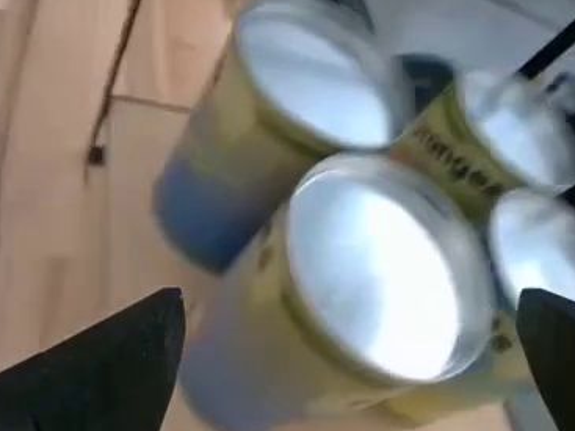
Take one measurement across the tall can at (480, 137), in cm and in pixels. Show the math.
True span ~ 5.4 cm
Opposite edges: (438, 98), (536, 188)
Apparent span = sqrt((536 - 438)**2 + (188 - 98)**2) = 133 px
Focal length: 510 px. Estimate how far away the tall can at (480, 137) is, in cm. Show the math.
Depth = focal length * true span / apparent span = 510 * 5.4 / 133 = 20.7 cm
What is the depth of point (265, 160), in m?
0.165
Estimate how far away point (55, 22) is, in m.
0.303
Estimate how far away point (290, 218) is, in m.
0.131
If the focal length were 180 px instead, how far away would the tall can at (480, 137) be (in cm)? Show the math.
Depth = focal length * true span / apparent span = 180 * 5.4 / 133 = 7.3 cm
